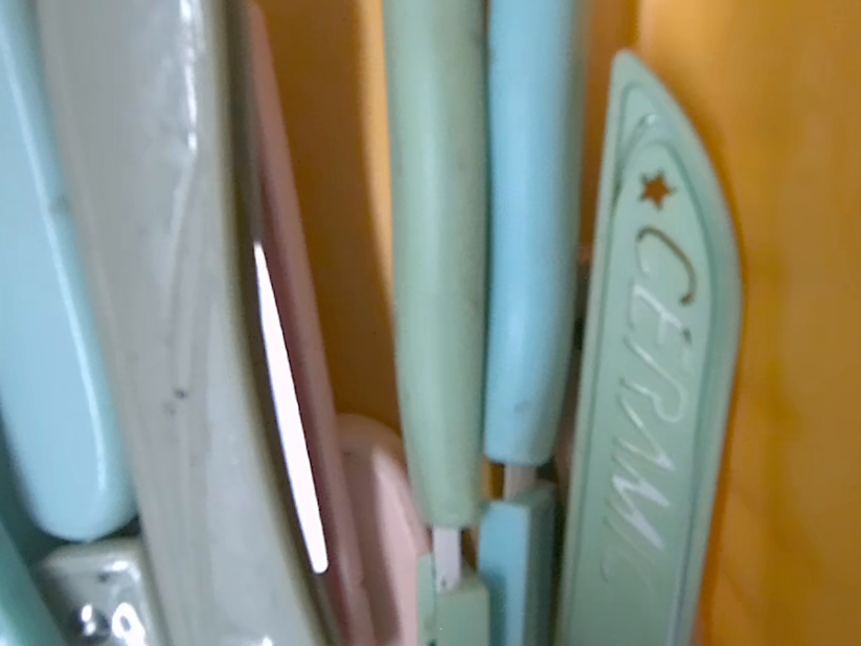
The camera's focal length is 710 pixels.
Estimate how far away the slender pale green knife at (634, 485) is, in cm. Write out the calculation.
True span ≈ 1.9 cm
Edges: (570, 479), (715, 493)
Span in pixels = √((715 − 570)² + (493 − 479)²) = 146 px
Distance from the camera = focal length × true span ÷ span in pixels = 710 × 1.9 ÷ 146 = 9.2 cm
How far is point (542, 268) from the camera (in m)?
0.083
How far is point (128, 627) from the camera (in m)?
0.090
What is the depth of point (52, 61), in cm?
7.4
